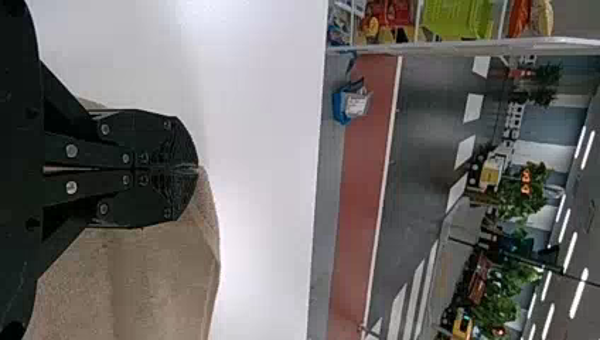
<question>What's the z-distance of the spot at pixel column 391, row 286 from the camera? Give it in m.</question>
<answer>Approximately 4.01 m.</answer>
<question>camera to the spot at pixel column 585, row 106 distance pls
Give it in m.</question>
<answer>Approximately 10.92 m.</answer>
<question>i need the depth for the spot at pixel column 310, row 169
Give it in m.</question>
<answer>Approximately 0.48 m.</answer>
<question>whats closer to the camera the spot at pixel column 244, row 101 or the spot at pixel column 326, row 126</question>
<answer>The spot at pixel column 244, row 101.</answer>
